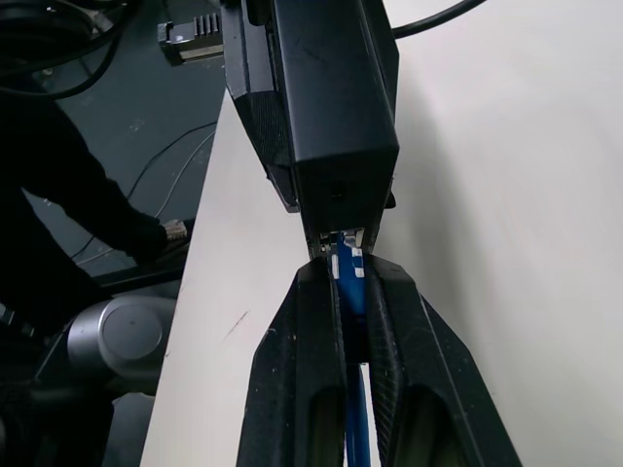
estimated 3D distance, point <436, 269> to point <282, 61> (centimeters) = 14.4
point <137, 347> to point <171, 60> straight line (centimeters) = 33.8
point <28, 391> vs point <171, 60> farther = point <28, 391>
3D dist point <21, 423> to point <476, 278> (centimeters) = 38.0
